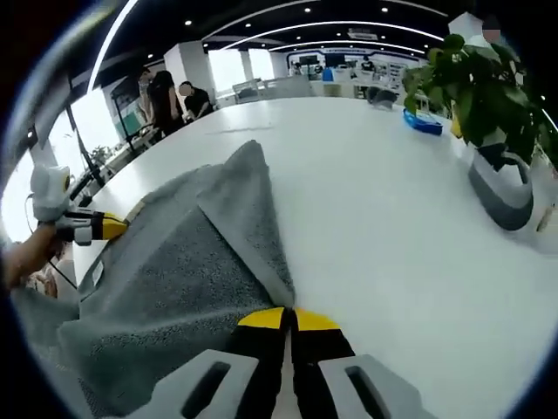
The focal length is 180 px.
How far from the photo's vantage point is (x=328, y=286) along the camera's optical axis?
0.131 m

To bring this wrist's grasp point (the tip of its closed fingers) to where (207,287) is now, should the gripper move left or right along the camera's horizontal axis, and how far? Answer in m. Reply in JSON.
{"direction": "left", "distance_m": 0.069}

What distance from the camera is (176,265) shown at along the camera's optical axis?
139 millimetres

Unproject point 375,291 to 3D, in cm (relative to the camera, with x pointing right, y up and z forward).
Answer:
(6.8, -5.4, 12.1)

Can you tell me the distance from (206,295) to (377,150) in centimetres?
33.5

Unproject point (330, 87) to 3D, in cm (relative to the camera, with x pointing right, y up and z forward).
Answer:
(68.4, 205.3, 223.3)

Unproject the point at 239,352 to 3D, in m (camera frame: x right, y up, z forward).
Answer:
(-0.019, -0.053, 0.059)

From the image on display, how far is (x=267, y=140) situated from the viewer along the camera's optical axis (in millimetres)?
384

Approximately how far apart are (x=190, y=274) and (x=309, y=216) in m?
0.127

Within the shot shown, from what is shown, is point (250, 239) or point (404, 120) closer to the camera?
point (250, 239)

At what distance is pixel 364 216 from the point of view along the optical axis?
178 mm

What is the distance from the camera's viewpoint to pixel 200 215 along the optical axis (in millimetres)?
174

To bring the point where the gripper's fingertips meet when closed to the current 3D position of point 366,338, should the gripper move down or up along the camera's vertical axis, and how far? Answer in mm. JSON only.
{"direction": "down", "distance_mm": 24}

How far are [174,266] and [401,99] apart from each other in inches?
109.02

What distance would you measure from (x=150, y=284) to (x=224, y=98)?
3.298m

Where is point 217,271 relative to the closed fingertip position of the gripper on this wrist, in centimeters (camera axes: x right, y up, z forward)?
(-6.3, 1.7, 0.3)

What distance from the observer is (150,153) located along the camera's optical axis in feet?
2.041

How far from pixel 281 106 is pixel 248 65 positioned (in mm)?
5424

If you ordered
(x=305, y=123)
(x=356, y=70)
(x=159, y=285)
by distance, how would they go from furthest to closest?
(x=356, y=70)
(x=305, y=123)
(x=159, y=285)

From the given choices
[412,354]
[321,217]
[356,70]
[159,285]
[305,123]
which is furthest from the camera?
[356,70]

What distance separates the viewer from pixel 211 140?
0.472 meters

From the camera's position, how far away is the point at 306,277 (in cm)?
14.0

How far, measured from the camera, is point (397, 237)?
0.499ft

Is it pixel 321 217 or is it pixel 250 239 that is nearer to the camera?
pixel 250 239

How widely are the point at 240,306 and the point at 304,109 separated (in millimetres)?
696

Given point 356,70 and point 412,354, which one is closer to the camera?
point 412,354

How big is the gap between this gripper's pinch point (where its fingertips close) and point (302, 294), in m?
0.003
